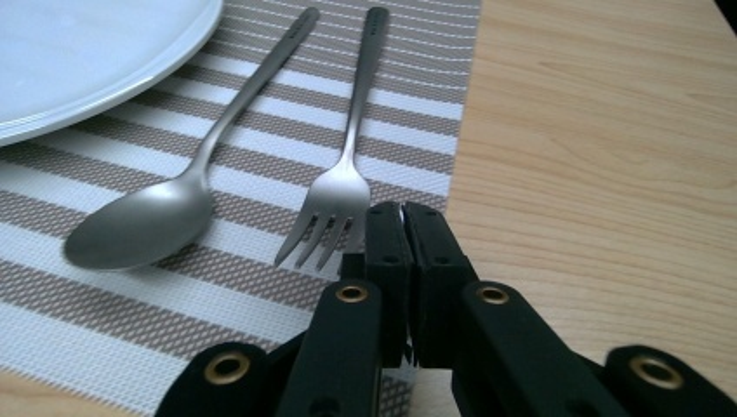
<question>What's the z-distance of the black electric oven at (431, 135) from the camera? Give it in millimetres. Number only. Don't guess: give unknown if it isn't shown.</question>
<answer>unknown</answer>
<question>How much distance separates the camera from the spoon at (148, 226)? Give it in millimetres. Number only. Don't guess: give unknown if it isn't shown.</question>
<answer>122</answer>
